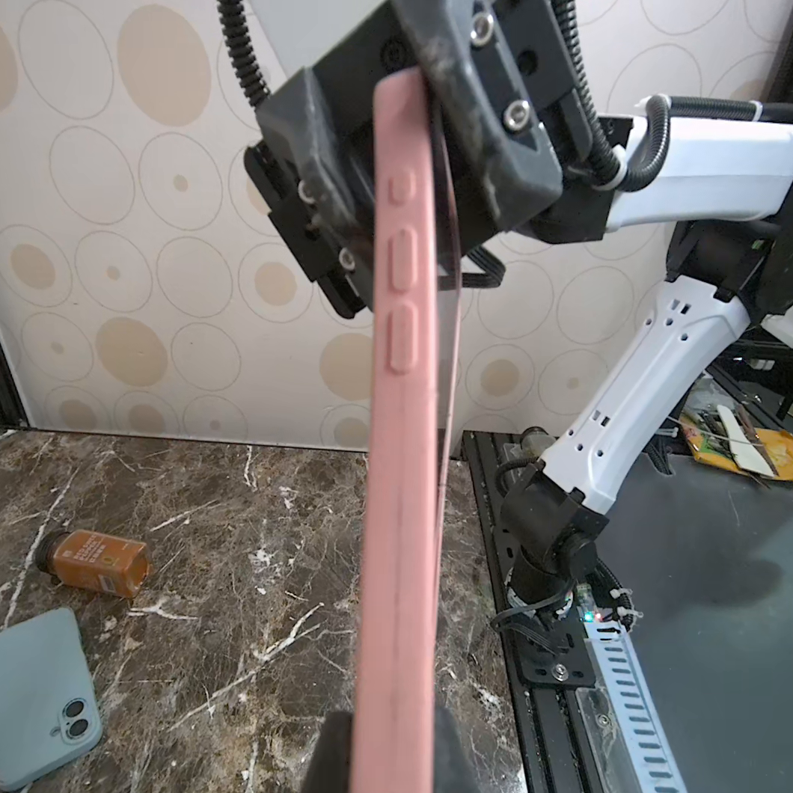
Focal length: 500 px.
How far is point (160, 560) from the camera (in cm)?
56.5
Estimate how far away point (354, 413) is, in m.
0.799
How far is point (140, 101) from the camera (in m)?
0.592
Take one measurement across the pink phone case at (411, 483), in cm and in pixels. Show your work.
Physical size ~ 1.0 cm
Opposite edges: (367, 482), (437, 484)
Size in the image = sqrt((437 - 367)**2 + (484 - 482)**2) = 70 px
